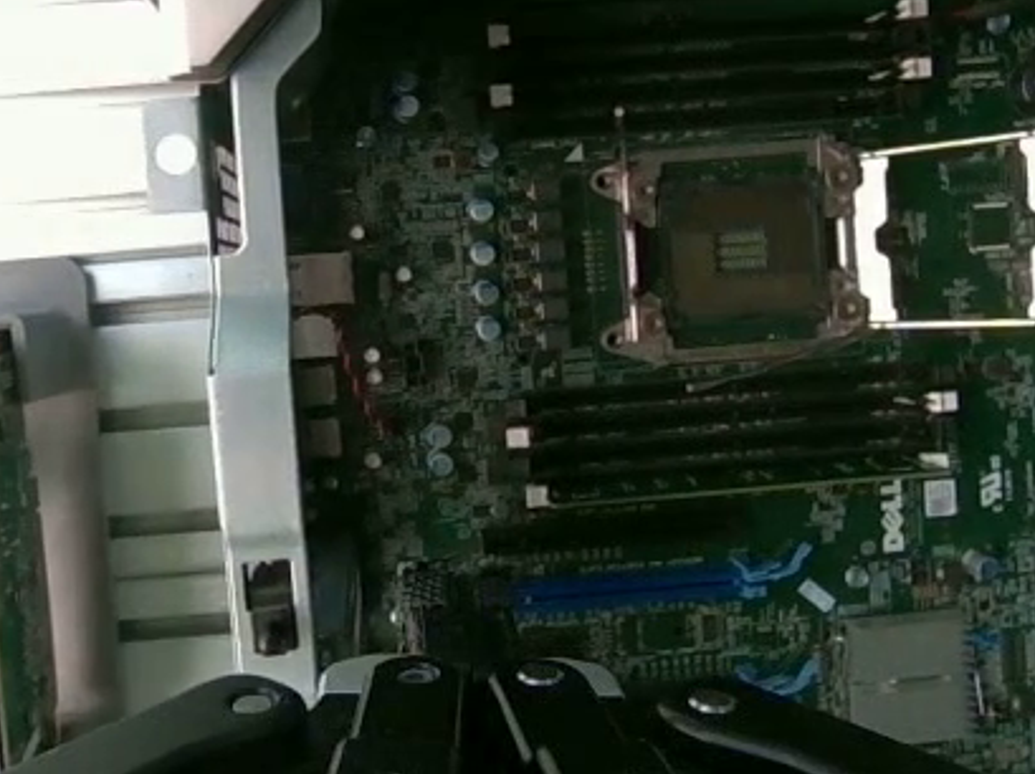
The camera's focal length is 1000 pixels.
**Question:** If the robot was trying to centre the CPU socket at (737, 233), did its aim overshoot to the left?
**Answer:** Yes.

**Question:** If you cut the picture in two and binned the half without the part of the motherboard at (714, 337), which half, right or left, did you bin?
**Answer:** Left.

